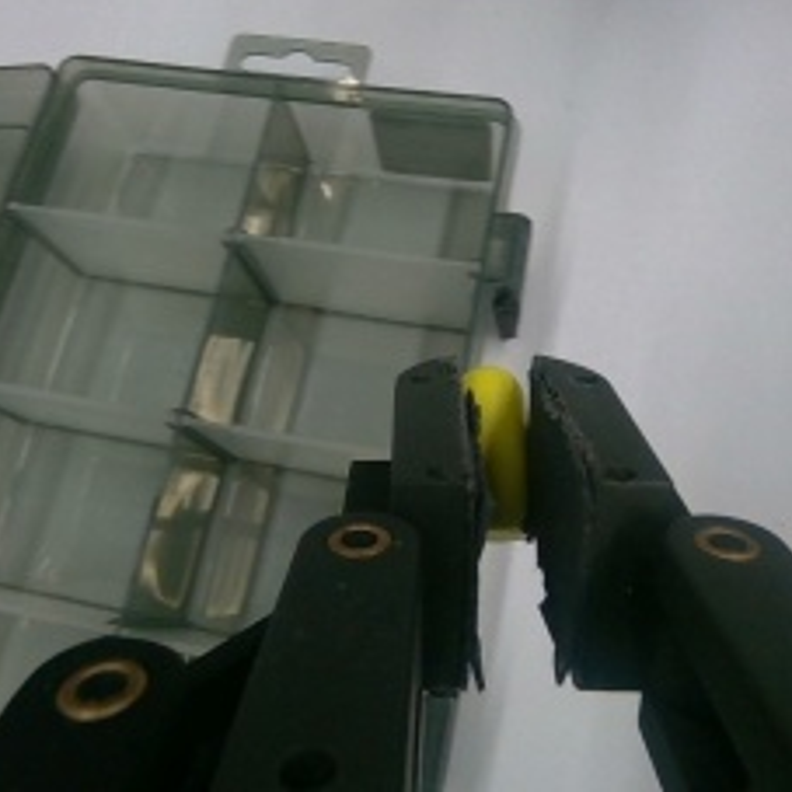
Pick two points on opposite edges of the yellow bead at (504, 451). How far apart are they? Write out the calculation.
Actual span ≈ 2.1 cm
Endpoints: (490, 363), (519, 535)
Apparent span = sqrt((519 - 490)^2 + (535 - 363)^2) = 174 px
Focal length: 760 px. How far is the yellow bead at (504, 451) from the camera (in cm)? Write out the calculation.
Depth = focal length * actual span / apparent span = 760 * 2.1 / 174 = 9.2 cm
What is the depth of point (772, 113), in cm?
23.9
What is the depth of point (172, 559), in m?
0.19
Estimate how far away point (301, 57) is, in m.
0.22
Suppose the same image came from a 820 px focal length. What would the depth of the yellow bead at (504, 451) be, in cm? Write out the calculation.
Depth = focal length * actual span / apparent span = 820 * 2.1 / 174 = 9.9 cm
